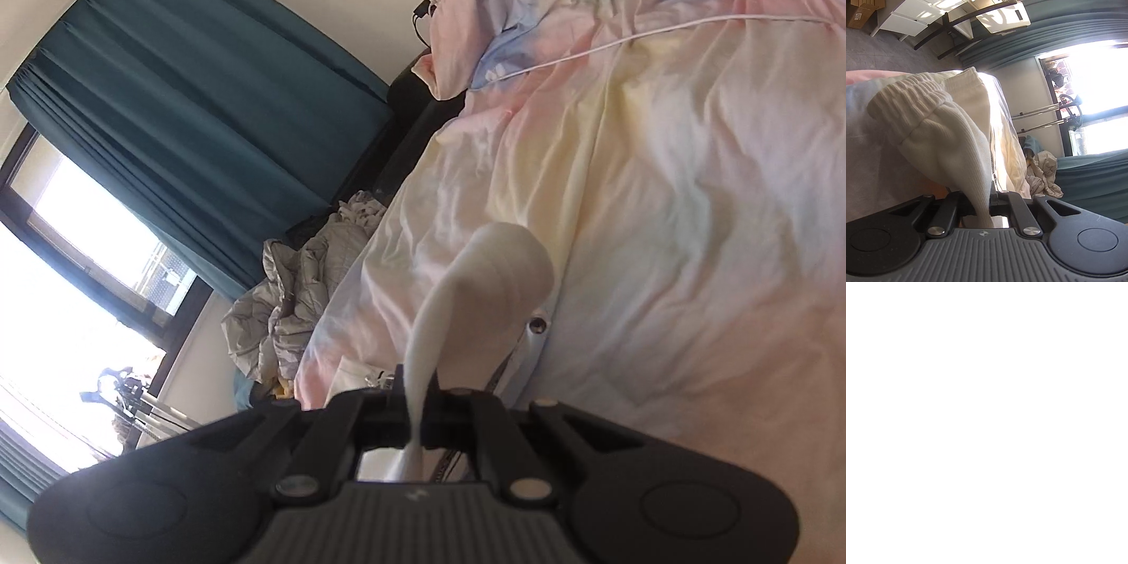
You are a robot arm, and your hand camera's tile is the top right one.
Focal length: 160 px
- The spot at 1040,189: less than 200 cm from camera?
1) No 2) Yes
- 2
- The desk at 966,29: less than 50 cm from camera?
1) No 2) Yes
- 1
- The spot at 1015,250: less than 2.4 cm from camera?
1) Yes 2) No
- 2
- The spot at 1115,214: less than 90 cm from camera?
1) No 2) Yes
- 1
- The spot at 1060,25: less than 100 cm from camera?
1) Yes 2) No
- 2
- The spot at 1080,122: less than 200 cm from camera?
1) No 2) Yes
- 2
